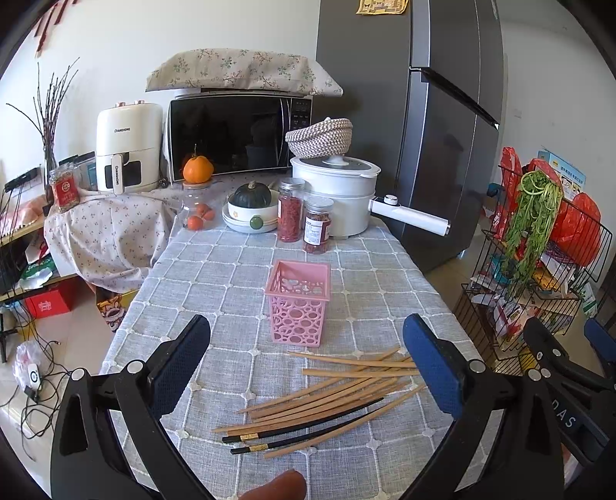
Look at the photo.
front-most of the microwave located at [238, 134], the upright pink basket located at [298, 304]: the upright pink basket
front-most of the tall dark-grey fridge located at [404, 115], the tabletop located at [238, 261]: the tabletop
range to the chopsticks located at [327, 395]: 252 mm
